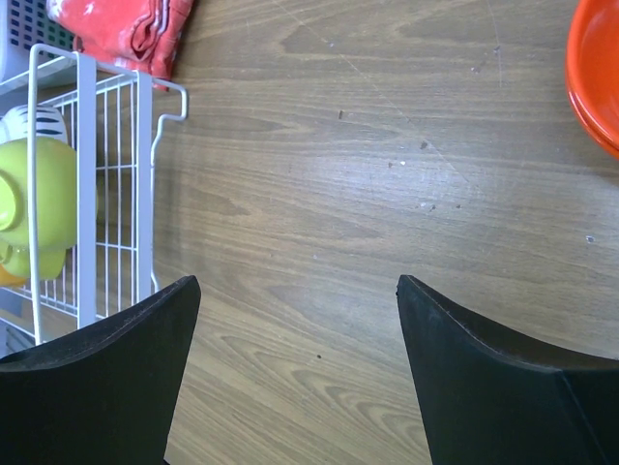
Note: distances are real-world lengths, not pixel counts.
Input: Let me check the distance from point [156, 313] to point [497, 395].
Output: 0.088 m
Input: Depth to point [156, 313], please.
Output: 0.108 m
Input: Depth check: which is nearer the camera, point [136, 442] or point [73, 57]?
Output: point [136, 442]
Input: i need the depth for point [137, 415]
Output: 0.096 m
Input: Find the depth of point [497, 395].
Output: 0.068 m
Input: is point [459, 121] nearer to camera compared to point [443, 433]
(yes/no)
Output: no
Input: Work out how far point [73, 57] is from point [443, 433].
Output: 0.364 m
